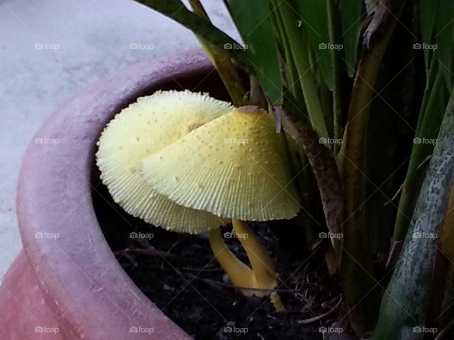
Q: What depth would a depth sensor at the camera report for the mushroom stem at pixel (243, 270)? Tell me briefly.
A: Roughly 0.305 m.
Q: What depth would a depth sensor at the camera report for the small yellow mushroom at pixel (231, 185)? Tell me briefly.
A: Roughly 0.263 m.
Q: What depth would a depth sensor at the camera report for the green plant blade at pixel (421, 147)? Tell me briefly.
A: Roughly 0.261 m.
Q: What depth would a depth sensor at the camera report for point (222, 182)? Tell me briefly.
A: Roughly 0.263 m.
